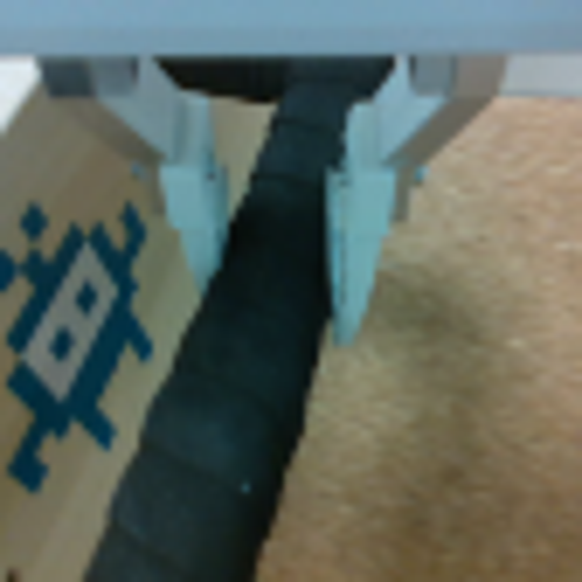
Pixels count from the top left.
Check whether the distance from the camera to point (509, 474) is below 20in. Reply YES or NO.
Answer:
YES
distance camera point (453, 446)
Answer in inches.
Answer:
8.8in
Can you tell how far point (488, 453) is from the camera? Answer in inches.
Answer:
8.6in
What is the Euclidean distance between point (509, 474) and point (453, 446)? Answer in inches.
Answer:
0.7in
